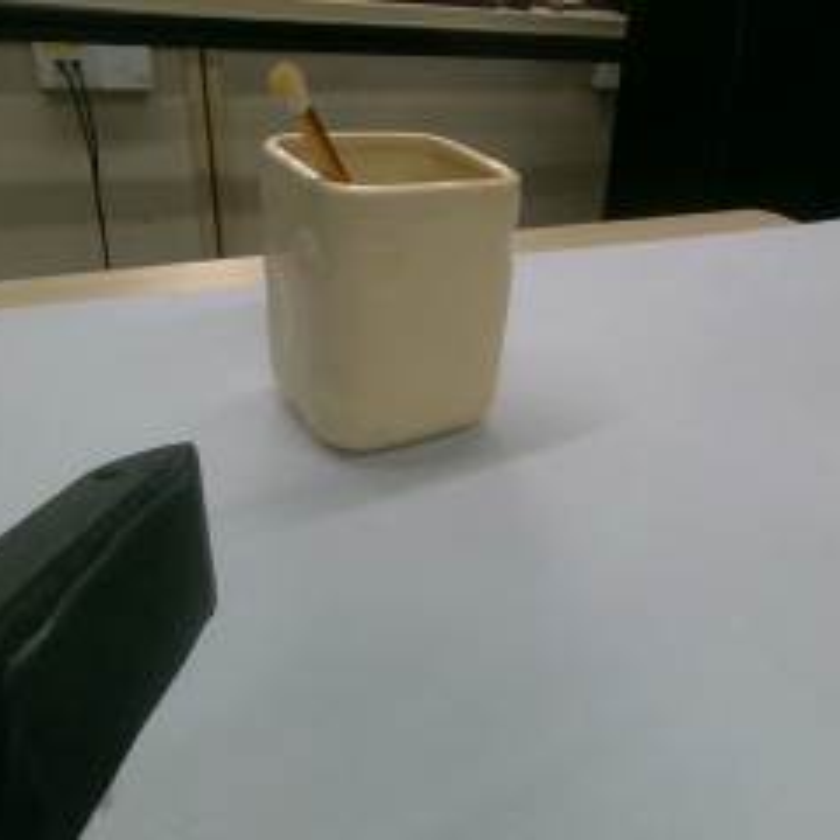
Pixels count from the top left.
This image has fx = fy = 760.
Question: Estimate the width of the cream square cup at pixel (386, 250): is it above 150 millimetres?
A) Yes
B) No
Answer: B

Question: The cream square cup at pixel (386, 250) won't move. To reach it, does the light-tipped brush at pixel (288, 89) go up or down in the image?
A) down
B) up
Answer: A

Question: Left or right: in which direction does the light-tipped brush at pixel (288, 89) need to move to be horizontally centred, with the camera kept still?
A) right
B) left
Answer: A

